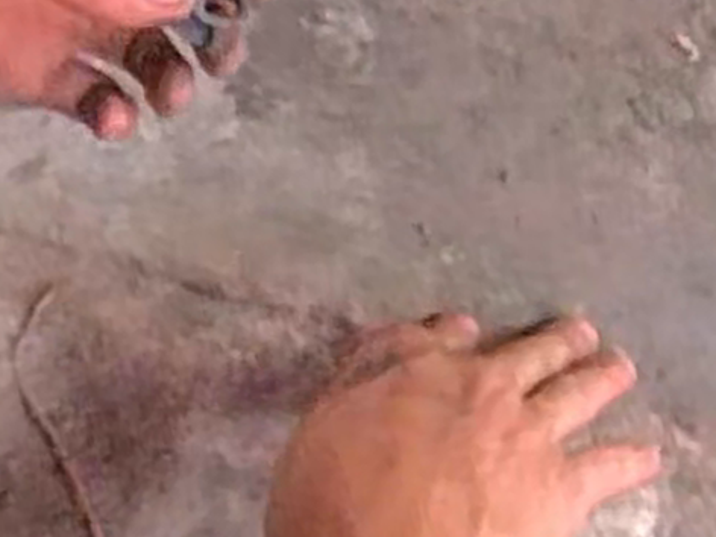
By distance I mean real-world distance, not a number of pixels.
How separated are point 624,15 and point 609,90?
0.117 ft

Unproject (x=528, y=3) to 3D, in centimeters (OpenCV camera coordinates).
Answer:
(7.0, -10.9, 48.6)

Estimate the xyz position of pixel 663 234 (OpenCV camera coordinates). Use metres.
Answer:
(0.118, -0.013, 0.459)

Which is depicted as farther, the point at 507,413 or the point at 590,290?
the point at 590,290

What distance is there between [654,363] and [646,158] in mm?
81

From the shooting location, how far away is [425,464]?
0.32 m

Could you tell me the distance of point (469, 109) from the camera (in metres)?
0.47

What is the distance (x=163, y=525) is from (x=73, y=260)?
10.7 cm

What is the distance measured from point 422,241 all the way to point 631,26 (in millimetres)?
129

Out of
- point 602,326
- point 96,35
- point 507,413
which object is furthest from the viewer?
point 602,326

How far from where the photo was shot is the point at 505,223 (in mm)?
456

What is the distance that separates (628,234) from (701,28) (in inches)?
3.83

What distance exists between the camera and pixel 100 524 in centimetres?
44.1

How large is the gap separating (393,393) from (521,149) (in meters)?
0.16

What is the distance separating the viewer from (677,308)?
45.2 cm

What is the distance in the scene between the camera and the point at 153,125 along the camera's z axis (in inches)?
18.49

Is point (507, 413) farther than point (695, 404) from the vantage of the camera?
No

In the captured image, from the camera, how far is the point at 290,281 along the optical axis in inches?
18.01

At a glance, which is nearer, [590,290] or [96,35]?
[96,35]

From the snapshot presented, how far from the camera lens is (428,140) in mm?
466

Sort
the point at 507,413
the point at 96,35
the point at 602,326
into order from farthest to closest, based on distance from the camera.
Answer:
the point at 602,326, the point at 96,35, the point at 507,413

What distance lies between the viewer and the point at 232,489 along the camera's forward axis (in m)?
0.44

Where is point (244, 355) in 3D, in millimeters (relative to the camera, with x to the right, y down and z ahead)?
(-43, 33, 455)
